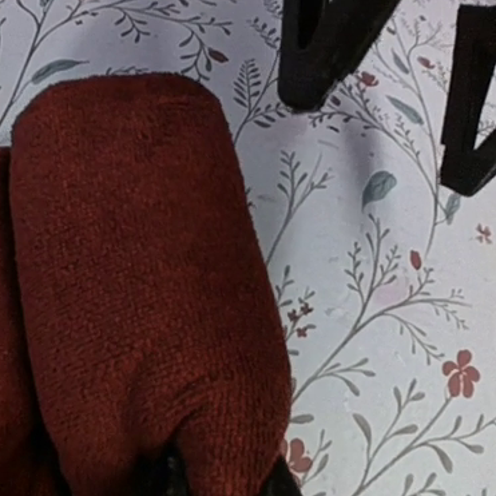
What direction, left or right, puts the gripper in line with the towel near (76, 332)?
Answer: Left.
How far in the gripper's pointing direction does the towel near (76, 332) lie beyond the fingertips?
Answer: Around 0.8 cm.
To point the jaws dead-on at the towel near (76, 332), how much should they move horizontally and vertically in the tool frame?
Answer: 2.9 cm to the left and 3.2 cm up.
